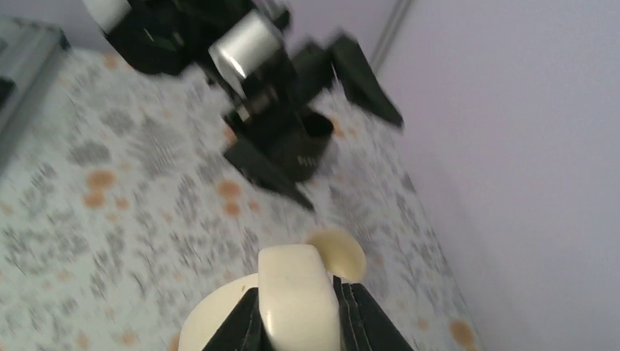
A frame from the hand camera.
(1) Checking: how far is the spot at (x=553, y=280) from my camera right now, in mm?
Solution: It's 442 mm away.
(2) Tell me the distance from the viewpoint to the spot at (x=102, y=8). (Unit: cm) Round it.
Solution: Somewhere near 30 cm.
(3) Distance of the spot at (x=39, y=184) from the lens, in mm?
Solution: Looks like 489 mm.
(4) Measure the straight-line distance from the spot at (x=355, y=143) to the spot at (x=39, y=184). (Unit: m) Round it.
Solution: Approximately 0.58 m.
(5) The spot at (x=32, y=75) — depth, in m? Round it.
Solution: Its depth is about 0.62 m.
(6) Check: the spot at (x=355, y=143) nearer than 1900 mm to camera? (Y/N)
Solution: Y.
